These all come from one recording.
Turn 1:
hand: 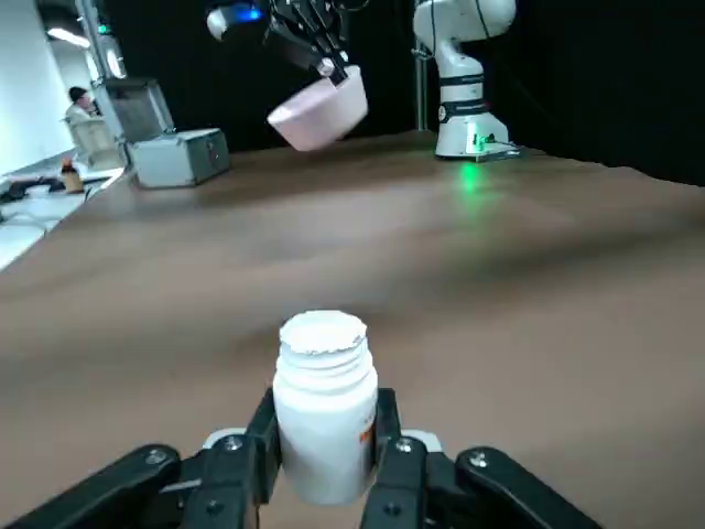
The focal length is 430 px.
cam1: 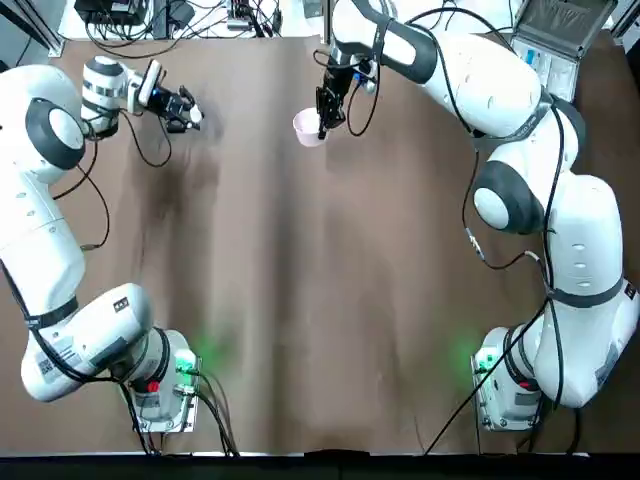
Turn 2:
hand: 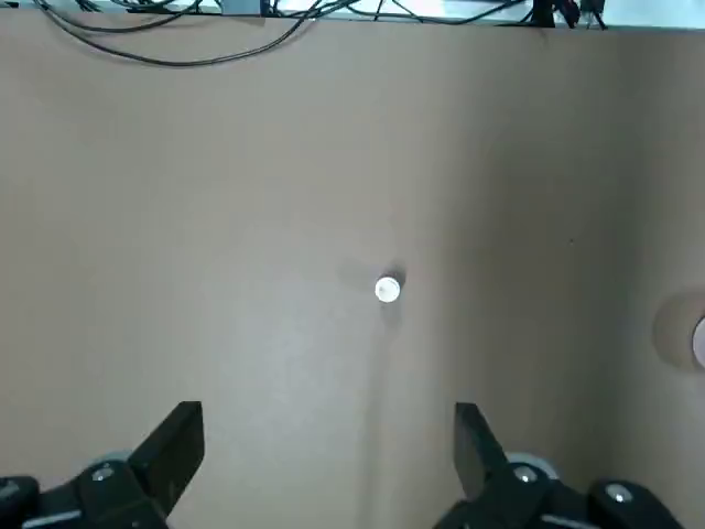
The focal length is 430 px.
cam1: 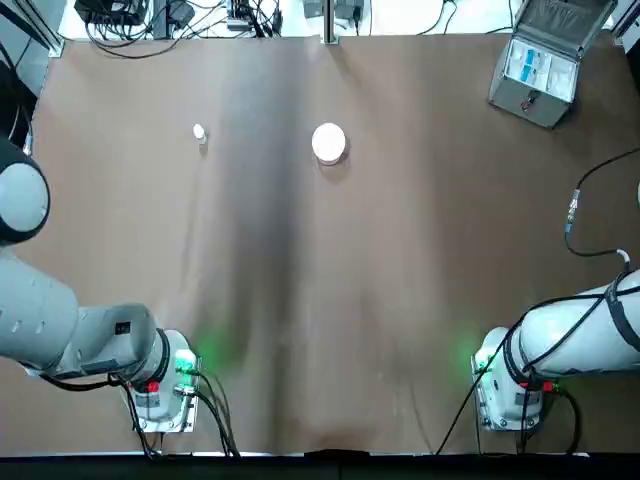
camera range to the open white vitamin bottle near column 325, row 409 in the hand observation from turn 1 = 0.122 metres
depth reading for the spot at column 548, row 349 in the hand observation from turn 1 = 0.362 metres
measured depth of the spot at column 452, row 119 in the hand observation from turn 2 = 0.611 metres
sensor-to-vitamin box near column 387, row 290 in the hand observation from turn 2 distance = 0.572 metres
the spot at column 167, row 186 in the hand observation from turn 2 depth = 0.637 metres
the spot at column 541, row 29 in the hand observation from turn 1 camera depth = 1.030 metres
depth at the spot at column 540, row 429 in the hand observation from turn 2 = 0.621 metres
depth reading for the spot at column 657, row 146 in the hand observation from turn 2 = 0.596 metres
